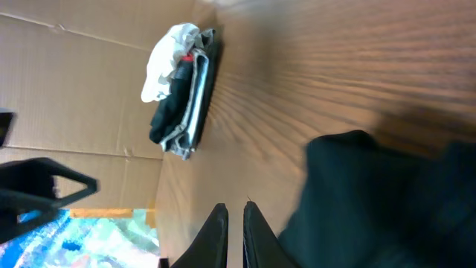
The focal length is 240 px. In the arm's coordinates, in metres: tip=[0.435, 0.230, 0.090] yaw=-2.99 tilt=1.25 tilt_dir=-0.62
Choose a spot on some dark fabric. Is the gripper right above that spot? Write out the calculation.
Dark fabric: pixel (384, 214)
Where the gripper would land: (327, 219)
Error right in the image ≈ 0.023 m
Error up in the image ≈ 0.003 m
Image right, in the arm's axes = (cos(yaw), sin(yaw)) = (cos(-2.99), sin(-2.99)) = (-0.989, -0.151)
Image up, in the arm's axes = (-sin(yaw), cos(yaw)) = (0.151, -0.989)
Move = error right · image right + error up · image up = 0.023 · (-0.989, -0.151) + 0.003 · (0.151, -0.989) = (-0.022, -0.006) m
New position = tip + move = (0.435, 0.230) + (-0.022, -0.006) = (0.413, 0.224) m
Length of the move = √((-0.022)² + (-0.006)²) = 0.023 m
Lined up (within 0.02 m)? 0.023 ≥ 0.02, so no
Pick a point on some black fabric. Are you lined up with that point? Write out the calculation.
Black fabric: pixel (172, 105)
Where the gripper would land: (327, 219)
Error right in the image ≈ -0.376 m
Error up in the image ≈ 0.203 m
Image right, in the arm's axes = (cos(yaw), sin(yaw)) = (cos(-2.99), sin(-2.99)) = (-0.989, -0.151)
Image up, in the arm's axes = (-sin(yaw), cos(yaw)) = (0.151, -0.989)
Move = error right · image right + error up · image up = -0.376 · (-0.989, -0.151) + 0.203 · (0.151, -0.989) = (0.403, -0.144) m
New position = tip + move = (0.435, 0.230) + (0.403, -0.144) = (0.838, 0.086) m
Length of the move = √(0.403² + (-0.144)²) = 0.428 m
Lined up (within 0.02 m)? 0.428 ≥ 0.02, so no
